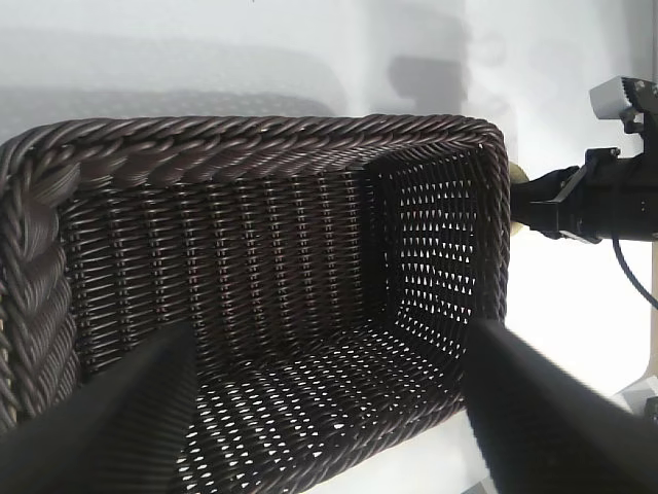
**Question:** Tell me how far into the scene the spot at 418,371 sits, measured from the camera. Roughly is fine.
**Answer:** around 0.32 metres

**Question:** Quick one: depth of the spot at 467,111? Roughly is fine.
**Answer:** around 0.41 metres

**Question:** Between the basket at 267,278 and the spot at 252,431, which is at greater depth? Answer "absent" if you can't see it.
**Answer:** the basket at 267,278

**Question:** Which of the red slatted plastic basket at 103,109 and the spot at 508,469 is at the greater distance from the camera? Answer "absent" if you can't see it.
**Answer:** absent

